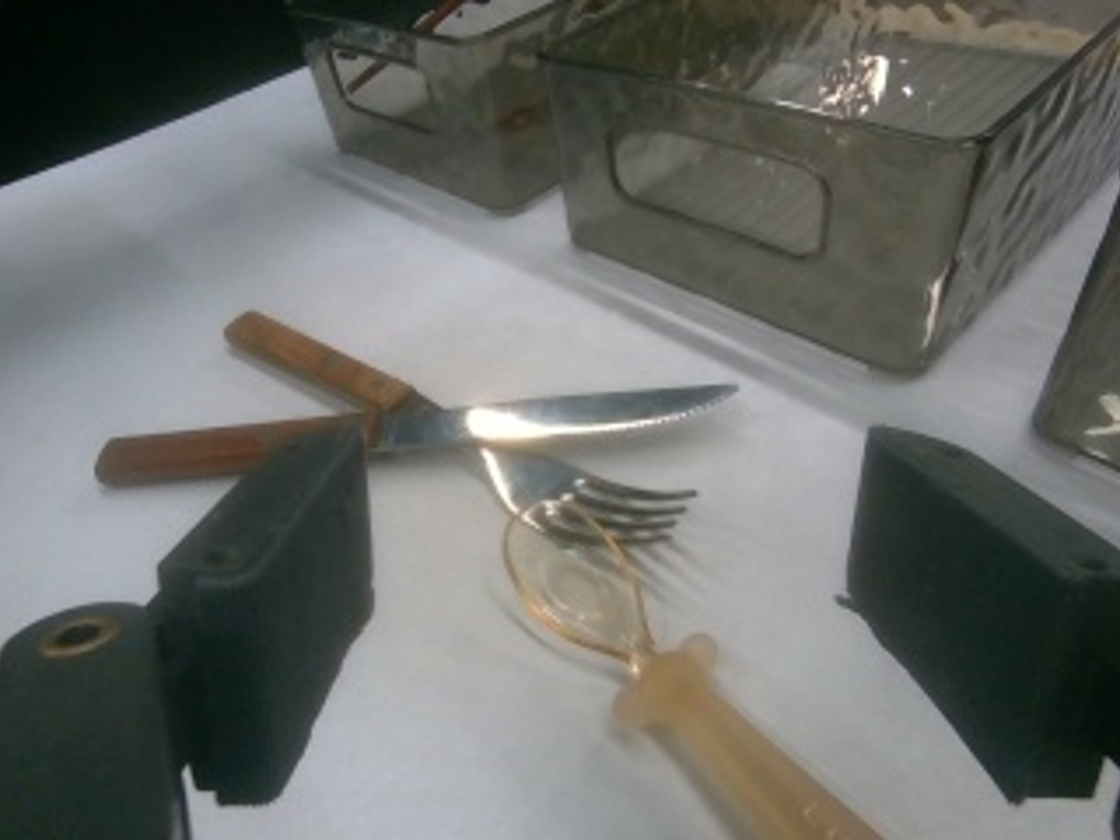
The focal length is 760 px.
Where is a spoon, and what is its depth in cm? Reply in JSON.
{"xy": [575, 579], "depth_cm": 19.9}
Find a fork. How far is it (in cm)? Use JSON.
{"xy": [638, 512], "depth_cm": 20.8}
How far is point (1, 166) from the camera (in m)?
0.801
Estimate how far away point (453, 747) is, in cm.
17.1
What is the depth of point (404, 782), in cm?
16.7
